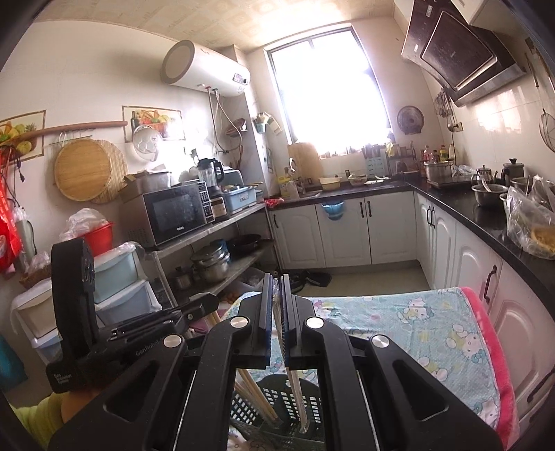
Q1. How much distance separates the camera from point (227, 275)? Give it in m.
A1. Depth: 1.366 m.

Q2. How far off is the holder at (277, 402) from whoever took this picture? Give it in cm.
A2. Roughly 24.5 cm.

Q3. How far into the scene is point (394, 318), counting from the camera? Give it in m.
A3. Roughly 0.463 m.

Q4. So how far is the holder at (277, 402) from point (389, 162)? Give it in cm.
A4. I get 211.8 cm.

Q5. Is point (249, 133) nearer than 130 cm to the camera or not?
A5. No.

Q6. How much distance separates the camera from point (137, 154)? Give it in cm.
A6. Its depth is about 115.1 cm.

